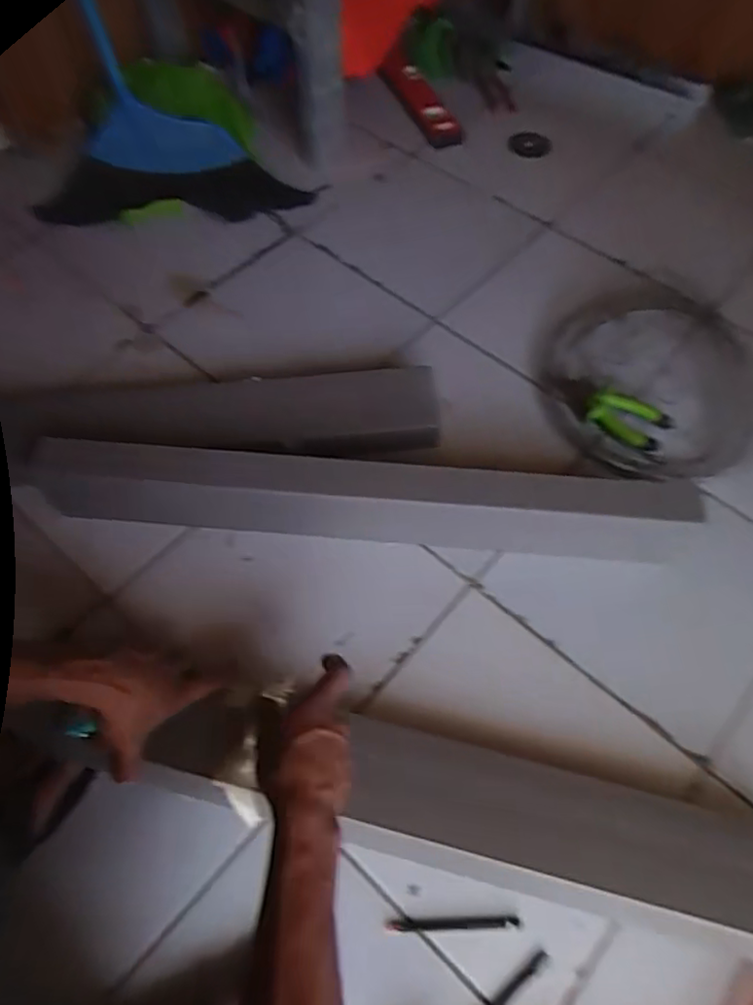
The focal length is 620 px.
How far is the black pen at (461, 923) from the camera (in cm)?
56.8
